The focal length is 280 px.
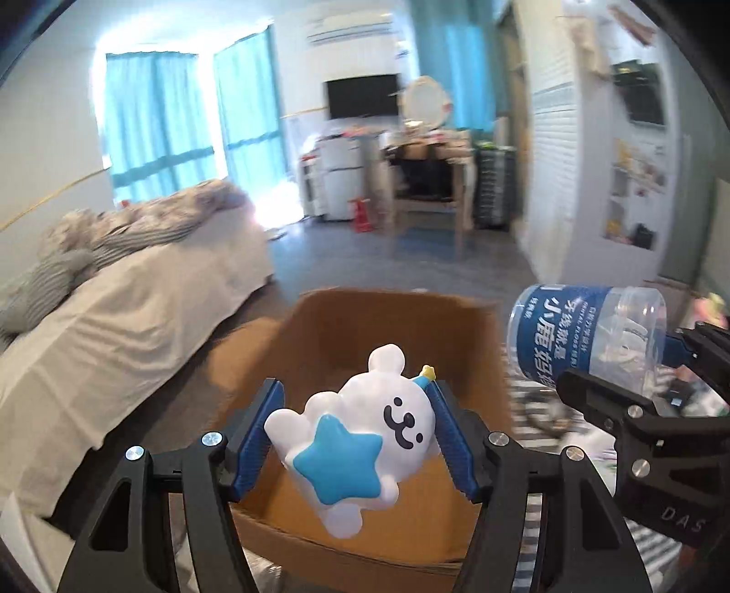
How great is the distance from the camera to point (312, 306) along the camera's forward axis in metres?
0.359

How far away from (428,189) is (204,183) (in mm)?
1151

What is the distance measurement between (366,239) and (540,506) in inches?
81.93

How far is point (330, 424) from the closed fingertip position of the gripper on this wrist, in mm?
54

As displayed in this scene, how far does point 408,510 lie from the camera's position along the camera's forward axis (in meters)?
0.243

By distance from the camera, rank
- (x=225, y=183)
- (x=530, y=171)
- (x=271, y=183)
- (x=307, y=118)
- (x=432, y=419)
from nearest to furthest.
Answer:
(x=432, y=419), (x=225, y=183), (x=530, y=171), (x=307, y=118), (x=271, y=183)

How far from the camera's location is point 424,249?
6.133 ft

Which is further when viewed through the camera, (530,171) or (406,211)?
(406,211)

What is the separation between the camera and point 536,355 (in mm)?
121

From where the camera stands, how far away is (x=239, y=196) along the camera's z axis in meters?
1.190

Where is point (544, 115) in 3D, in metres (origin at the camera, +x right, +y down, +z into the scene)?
(1.096, -1.132, 1.026)

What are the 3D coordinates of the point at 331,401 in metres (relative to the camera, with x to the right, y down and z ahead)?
(-0.007, 0.028, 0.084)

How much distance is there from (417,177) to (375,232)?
0.794 metres

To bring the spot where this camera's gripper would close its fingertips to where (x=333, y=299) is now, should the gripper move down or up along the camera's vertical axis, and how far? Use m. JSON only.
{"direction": "up", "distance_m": 0.051}

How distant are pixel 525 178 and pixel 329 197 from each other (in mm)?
1706

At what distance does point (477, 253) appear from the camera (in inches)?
69.58

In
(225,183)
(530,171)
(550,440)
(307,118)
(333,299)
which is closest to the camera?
(550,440)

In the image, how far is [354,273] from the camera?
5.537 feet

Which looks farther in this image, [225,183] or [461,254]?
[461,254]

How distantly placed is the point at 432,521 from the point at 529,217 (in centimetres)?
198.2

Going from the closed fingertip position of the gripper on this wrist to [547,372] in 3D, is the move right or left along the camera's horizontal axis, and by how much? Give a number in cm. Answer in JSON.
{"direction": "right", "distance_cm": 9.7}

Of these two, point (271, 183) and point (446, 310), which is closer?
point (446, 310)

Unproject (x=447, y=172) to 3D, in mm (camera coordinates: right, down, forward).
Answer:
(513, -764, 1345)

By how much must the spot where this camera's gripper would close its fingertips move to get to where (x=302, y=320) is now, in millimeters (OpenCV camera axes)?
(-64, -25, 213)

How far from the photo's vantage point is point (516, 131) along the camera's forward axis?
1769 millimetres

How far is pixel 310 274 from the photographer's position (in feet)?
5.711

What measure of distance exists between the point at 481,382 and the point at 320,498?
0.843ft
